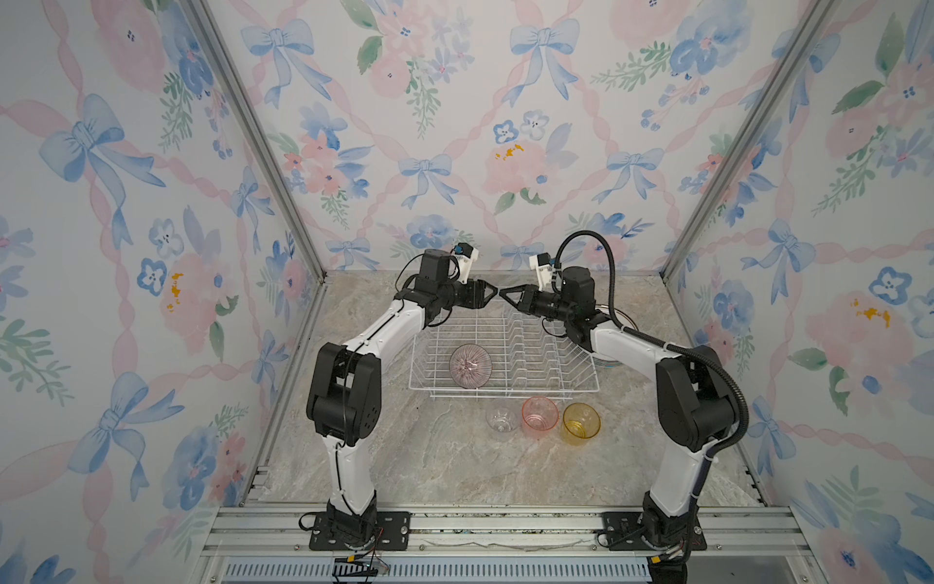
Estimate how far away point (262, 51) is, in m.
0.769
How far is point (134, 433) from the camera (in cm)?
57.7
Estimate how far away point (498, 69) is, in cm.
81.0
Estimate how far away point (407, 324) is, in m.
0.637
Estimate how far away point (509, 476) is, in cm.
83.0
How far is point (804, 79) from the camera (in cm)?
75.9
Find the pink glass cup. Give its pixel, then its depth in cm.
(539, 418), 90.6 cm
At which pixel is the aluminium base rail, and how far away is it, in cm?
(446, 546), 74.2 cm
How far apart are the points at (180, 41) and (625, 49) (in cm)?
88.5
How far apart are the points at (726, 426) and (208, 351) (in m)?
0.926
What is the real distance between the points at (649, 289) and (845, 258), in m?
0.537
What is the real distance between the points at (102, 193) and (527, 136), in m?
0.824
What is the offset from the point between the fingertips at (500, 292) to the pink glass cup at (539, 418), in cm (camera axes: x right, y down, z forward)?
9.7, 31.3, 1.4
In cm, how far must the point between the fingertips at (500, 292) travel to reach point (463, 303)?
10.6
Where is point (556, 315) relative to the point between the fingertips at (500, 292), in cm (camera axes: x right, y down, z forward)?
11.8, 5.6, -8.5
